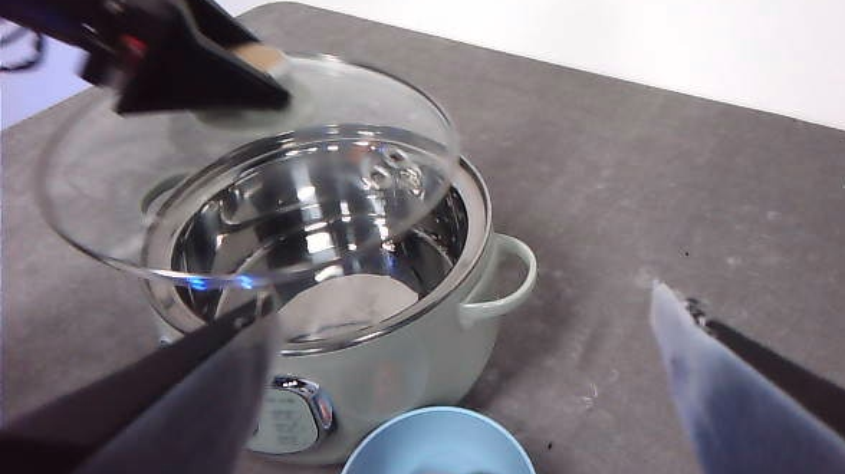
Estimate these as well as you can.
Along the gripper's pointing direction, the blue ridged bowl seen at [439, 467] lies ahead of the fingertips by 21.4 centimetres.
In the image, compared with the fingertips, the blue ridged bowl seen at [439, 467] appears lower.
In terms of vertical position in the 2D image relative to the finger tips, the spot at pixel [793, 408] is further down.
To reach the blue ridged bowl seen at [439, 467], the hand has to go left.
